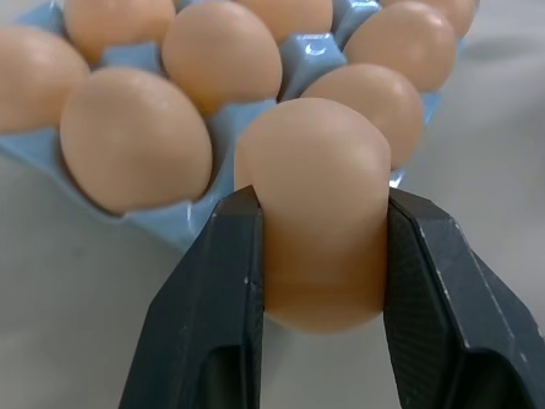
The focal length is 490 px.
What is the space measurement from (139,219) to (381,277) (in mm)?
68

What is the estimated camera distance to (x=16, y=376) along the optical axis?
0.416ft

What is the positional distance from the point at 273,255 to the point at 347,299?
0.01m

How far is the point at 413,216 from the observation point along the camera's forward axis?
0.07 m

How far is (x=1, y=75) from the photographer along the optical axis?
132 mm

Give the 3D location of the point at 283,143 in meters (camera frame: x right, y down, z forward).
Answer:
(0.002, -0.011, 0.087)

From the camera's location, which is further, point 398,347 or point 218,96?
point 218,96

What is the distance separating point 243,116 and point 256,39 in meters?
0.03

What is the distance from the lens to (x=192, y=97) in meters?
0.14

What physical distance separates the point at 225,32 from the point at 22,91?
0.196 feet

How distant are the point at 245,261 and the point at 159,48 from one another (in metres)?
0.11

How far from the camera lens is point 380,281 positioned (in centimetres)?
8.5

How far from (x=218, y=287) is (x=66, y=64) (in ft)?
0.35

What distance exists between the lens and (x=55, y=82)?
139 mm

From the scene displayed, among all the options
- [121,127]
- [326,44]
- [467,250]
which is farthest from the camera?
[326,44]

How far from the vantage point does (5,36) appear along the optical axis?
5.38 inches

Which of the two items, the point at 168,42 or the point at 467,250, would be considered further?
the point at 168,42

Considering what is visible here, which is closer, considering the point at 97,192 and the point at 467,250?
the point at 467,250

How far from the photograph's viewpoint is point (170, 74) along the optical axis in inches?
5.71

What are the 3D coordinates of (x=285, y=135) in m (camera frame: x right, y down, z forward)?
(0.002, -0.013, 0.088)

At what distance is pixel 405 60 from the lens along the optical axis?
158 millimetres

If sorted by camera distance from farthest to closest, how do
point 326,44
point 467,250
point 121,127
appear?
point 326,44 → point 121,127 → point 467,250

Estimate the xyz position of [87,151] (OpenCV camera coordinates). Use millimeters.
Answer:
(-46, -13, 120)
